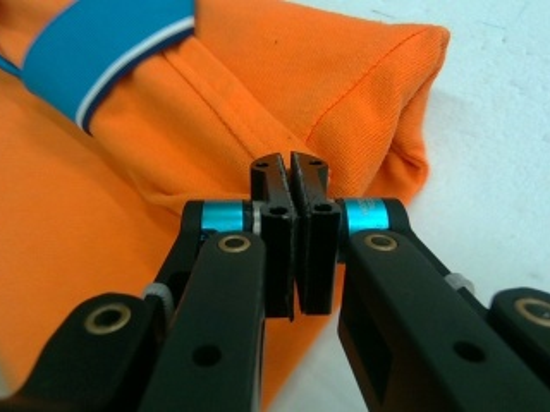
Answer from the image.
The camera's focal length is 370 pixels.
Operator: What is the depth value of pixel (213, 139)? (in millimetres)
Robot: 142 mm
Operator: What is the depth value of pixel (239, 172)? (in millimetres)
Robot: 139 mm
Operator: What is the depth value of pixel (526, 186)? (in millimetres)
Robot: 143 mm
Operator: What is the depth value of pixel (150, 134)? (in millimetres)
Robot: 161 mm
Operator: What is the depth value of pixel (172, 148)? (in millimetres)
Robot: 157 mm
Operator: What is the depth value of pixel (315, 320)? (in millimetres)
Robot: 119 mm
